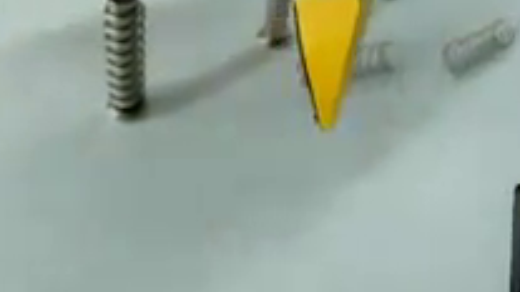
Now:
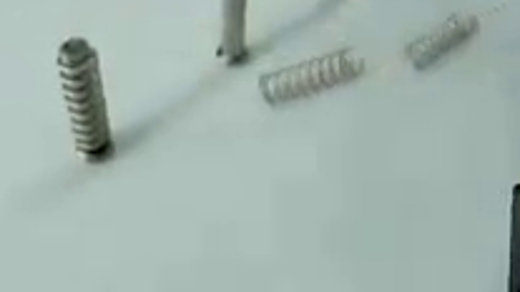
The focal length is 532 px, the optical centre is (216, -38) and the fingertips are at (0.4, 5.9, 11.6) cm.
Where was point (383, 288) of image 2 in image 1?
[398, 279]
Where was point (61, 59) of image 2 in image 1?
[109, 8]
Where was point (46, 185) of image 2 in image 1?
[76, 137]
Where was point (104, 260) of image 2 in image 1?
[124, 215]
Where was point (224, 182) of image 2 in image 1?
[254, 154]
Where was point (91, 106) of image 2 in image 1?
[131, 61]
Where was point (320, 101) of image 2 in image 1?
[355, 91]
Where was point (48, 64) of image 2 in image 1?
[95, 13]
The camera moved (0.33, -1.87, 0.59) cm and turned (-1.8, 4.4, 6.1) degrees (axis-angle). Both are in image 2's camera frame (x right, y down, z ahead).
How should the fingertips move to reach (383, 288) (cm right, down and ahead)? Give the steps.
Match in image 1: (398, 279)
Lens distortion: too large to triangulate
Depth by eye: about 15.6 cm
Right of the camera: about 5.9 cm
Down from the camera: about 11.5 cm
Offset = (right, down, depth) - fingertips = (5.9, 11.5, 15.6) - (0.4, 5.9, 11.6) = (5.5, 5.6, 4.0) cm
Would the fingertips close on that exact spot? no
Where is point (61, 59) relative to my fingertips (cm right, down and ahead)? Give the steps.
Match in image 1: (109, 8)
Lens distortion: small
Corrected for the turn = (109, 8) rotated by (1.8, -4.4, -6.1) degrees = (71, 5)
Parallax in y = 5 - 59 = -54 px
Pixels from centre = 5 - (-38) = 43 px
Depth = (focal length * move down - pixels from centre * move ahead) / parallax = (532 * (-1.87) - 43 * 0.59) / (-54) = (-994.84 - 25.37) / (-54) = -1020.21 / (-54) = 18.9 cm
Right of the camera: about -5.8 cm
Down from the camera: about 3.6 cm
Offset = (right, down, depth) - fingertips = (-5.8, 3.6, 18.9) - (0.4, 5.9, 11.6) = (-6.2, -2.3, 7.3) cm
Would the fingertips close on that exact spot? no
